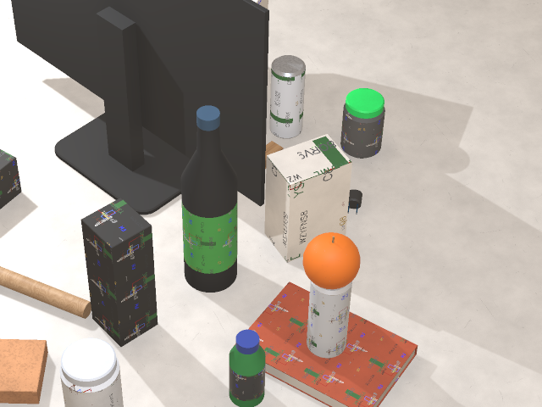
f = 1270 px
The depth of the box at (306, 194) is 1.77 meters.
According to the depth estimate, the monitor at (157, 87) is 1.84 meters from the camera.
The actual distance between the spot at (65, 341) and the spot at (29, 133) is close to 0.44 meters.
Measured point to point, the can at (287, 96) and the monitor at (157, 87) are 0.23 meters apart.
